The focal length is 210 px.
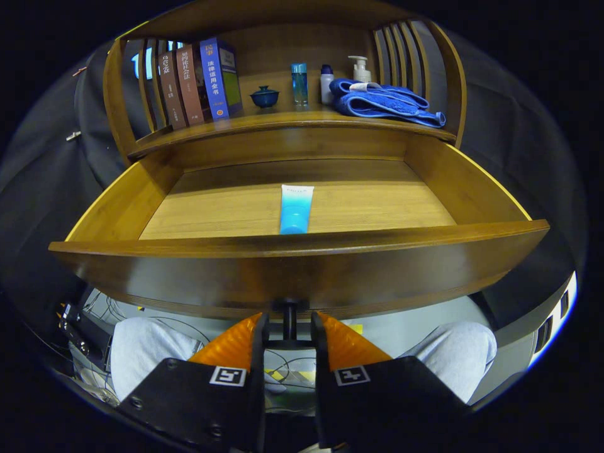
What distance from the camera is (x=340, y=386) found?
0.049m

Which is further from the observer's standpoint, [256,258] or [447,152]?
[447,152]

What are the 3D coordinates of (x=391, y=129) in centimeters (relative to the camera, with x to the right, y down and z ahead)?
(12.8, -15.7, 24.2)

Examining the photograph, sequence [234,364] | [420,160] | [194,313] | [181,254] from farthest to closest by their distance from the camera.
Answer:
1. [420,160]
2. [194,313]
3. [181,254]
4. [234,364]

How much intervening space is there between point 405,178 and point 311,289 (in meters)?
0.331

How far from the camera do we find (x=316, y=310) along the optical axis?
14.3cm

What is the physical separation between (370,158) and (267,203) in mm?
260

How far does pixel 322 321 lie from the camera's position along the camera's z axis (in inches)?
4.66

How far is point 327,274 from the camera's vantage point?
11.0cm

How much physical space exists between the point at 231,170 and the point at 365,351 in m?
0.406

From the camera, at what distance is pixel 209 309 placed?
0.140 metres

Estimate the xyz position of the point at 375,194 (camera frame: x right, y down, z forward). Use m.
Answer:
(0.116, -0.058, 0.308)

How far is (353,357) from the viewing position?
7.4 cm

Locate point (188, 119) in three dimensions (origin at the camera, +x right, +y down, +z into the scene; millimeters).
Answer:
(-248, -281, 350)

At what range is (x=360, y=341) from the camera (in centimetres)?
8.9

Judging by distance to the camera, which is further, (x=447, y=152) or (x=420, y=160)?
(x=420, y=160)

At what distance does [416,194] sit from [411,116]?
0.154 m

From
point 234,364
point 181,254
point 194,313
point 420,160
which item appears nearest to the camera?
point 234,364

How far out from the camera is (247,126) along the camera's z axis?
0.235 m

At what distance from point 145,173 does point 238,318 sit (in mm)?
307

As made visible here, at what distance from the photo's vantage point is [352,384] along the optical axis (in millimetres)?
50

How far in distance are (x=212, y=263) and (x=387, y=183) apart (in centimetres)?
32.4

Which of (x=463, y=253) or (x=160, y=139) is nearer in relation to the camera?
(x=463, y=253)
